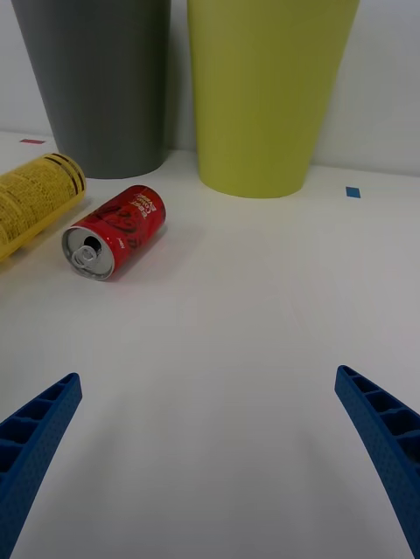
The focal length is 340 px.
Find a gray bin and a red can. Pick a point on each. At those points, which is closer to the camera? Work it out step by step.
Gray bin: at (95, 88), depth ≈ 41.3 cm
Red can: at (114, 231), depth ≈ 28.9 cm
Compare the depths: 28.9 < 41.3
Answer: red can
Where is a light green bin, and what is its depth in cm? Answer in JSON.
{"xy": [262, 97], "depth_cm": 37.7}
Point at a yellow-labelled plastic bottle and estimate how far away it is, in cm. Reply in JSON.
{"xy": [33, 204], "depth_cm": 32.6}
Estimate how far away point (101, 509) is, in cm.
16.5
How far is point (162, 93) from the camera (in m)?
0.484
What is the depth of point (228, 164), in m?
0.444
